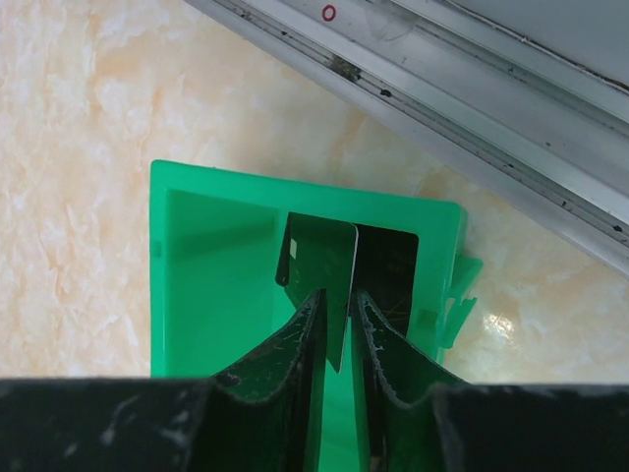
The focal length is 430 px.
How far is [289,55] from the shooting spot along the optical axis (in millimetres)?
233

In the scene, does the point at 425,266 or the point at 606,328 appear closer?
the point at 425,266

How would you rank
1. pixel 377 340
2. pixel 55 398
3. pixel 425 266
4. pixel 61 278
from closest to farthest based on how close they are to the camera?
pixel 55 398 < pixel 377 340 < pixel 425 266 < pixel 61 278

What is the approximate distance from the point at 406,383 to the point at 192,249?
0.432ft

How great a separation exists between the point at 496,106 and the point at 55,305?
357 millimetres

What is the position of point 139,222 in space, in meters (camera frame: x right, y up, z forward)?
(-0.117, 0.009, 0.296)

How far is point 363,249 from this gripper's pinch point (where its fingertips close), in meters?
0.048

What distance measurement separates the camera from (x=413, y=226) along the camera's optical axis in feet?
0.400

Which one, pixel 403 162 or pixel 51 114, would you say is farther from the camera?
pixel 51 114

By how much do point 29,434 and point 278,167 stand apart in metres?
0.209

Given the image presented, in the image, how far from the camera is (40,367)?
0.383m

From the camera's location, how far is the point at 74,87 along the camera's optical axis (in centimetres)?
30.8

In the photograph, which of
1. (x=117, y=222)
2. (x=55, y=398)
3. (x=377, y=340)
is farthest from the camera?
(x=117, y=222)

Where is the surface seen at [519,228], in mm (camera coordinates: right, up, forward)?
(90, 3, 179)

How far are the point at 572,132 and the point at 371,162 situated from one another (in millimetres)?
102

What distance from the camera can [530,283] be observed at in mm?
179

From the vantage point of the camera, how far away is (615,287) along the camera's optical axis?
0.163 meters

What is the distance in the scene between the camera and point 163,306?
178 mm

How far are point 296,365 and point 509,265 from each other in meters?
0.135

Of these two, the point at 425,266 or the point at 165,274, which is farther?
the point at 165,274

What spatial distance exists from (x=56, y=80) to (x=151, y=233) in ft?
0.703

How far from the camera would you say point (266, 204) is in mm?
146

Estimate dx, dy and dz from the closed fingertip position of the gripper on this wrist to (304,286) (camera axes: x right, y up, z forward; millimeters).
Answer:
(-13, -4, 63)

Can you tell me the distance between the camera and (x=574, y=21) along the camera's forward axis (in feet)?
0.646

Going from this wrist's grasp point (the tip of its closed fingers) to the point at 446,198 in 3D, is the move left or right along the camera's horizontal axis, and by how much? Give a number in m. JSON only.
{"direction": "right", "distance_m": 0.052}

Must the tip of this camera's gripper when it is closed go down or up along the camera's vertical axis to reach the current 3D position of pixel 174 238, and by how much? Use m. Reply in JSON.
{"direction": "up", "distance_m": 0.020}

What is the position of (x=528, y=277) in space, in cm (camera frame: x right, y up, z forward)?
(9.4, -1.8, 17.9)
